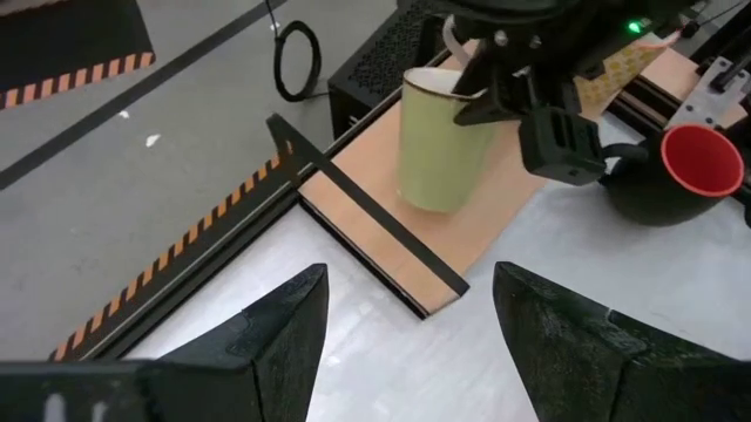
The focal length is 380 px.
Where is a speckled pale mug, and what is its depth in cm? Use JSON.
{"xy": [441, 145], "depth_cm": 34.1}
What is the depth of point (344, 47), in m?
1.644
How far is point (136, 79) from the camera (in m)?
1.535
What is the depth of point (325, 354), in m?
0.408
